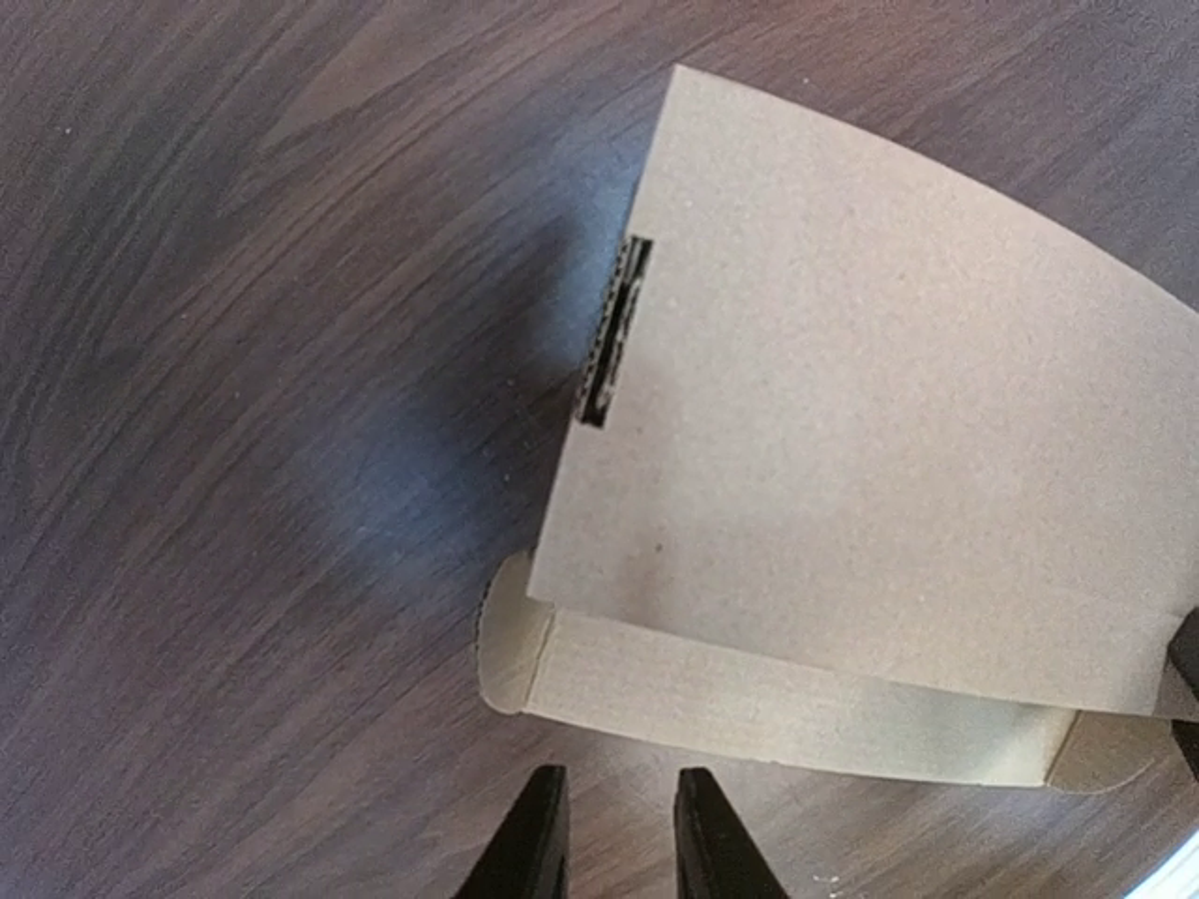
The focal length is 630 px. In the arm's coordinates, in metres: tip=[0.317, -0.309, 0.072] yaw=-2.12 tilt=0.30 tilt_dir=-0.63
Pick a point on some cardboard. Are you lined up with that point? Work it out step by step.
Cardboard: pixel (885, 435)
Where the gripper would land: (616, 663)
Gap right in the image ≈ 0.040 m
Gap up in the image ≈ 0.057 m
Image right, in the arm's axes = (cos(yaw), sin(yaw)) = (cos(-2.12), sin(-2.12)) = (-0.522, -0.853)
Image up, in the arm's axes = (-sin(yaw), cos(yaw)) = (0.853, -0.522)
Move = gap right × image right + gap up × image up = 0.040 × (-0.522, -0.853) + 0.057 × (0.853, -0.522) = (0.028, -0.064) m
Goal = tip + move = (0.317, -0.309) + (0.028, -0.064) = (0.345, -0.373) m
Length of the move = √(0.028² + (-0.064)²) = 0.070 m
Lined up (within 0.02 m)? 0.070 ≥ 0.02, so no
